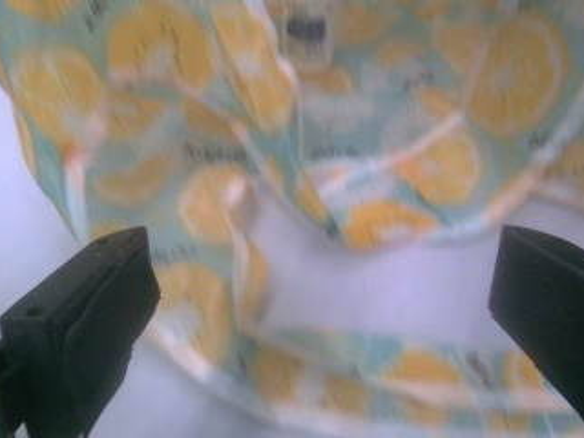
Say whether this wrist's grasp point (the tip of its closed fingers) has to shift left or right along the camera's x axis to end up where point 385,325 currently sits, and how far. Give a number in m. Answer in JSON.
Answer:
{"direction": "right", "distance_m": 0.031}

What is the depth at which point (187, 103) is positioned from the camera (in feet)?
0.55

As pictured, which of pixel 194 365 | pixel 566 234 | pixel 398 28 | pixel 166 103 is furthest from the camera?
pixel 398 28

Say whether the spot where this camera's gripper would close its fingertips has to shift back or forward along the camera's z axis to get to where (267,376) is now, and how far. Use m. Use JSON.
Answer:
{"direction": "forward", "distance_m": 0.031}

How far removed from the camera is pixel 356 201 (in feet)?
0.60

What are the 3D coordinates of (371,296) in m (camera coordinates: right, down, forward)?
(0.033, 0.032, 0.166)

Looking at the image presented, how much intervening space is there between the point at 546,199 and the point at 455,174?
0.05 metres

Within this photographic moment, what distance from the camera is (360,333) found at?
0.15 m

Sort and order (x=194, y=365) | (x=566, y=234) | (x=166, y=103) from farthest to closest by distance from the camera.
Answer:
(x=566, y=234), (x=166, y=103), (x=194, y=365)

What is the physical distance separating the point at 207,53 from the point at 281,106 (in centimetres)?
3.6

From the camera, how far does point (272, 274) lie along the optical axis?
0.17 meters

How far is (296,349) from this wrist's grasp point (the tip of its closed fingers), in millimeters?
52

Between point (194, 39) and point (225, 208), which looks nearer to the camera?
point (194, 39)

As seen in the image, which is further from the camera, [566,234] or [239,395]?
[566,234]

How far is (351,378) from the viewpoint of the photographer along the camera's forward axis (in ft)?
0.47

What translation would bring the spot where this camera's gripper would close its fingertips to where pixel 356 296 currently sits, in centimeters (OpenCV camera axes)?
(2.0, 2.5, 5.2)

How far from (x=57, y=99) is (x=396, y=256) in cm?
14.7

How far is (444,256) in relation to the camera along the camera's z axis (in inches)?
6.99

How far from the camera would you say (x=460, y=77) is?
0.23m

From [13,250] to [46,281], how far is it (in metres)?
0.14

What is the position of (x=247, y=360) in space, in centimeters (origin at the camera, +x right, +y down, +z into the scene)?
(-1.6, 5.2, 14.5)

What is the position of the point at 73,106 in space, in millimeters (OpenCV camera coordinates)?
(-79, -41, 142)

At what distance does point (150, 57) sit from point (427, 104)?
147 millimetres

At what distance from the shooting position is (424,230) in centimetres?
18.0

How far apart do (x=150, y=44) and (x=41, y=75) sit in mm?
40

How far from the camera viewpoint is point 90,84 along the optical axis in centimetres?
14.3
